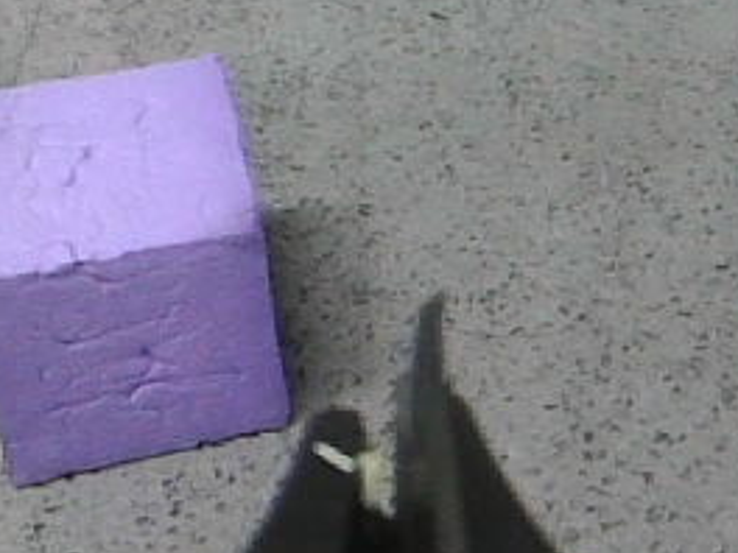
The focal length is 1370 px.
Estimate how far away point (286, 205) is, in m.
0.35
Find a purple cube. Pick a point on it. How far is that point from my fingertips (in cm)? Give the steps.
Where the fingertips would meet: pixel (400, 509), depth ≈ 11.7 cm
Purple cube: pixel (110, 261), depth ≈ 25.7 cm
Forward = object depth - fingertip depth = 25.7 - 11.7 = 14.0 cm
Right of the fingertips ≈ -5.1 cm
Down from the fingertips ≈ -0.8 cm
Straight-line distance = sqrt(forward^2 + right^2 + down^2) = sqrt(14.0^2 + (-5.1)^2 + (-0.8)^2) = 14.9 cm
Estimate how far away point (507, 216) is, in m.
0.34
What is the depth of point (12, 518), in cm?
28.2
